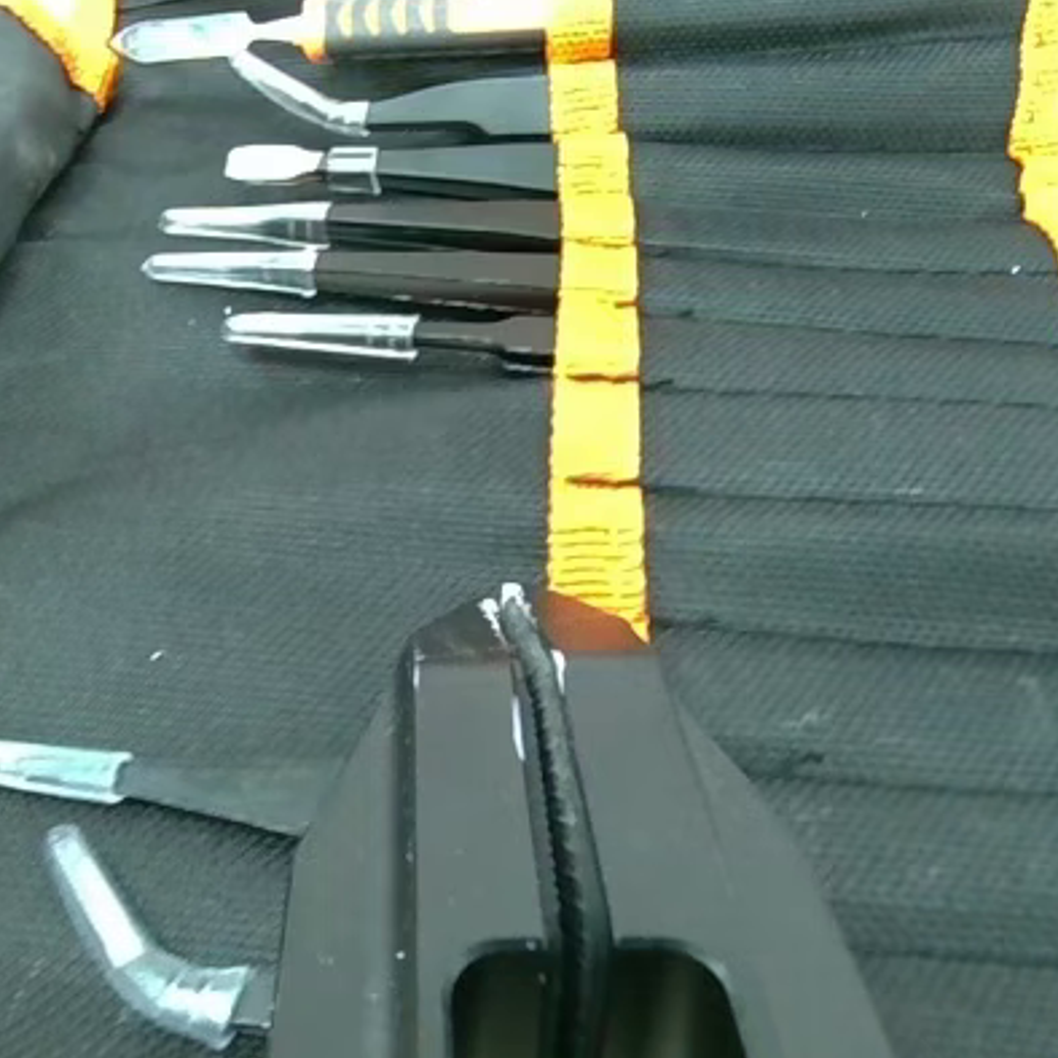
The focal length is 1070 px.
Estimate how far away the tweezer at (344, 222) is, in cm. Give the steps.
True size ≈ 5.8 cm
Opposite edges: (162, 219), (557, 227)
Size in pixels = √((557 − 162)² + (227 − 219)²) = 395 px
Distance = focal length × true size ÷ size in pixels = 1070 × 5.8 ÷ 395 = 15.7 cm
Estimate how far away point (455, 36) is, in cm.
16.8
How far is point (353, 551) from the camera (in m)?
0.118
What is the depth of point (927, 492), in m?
0.114
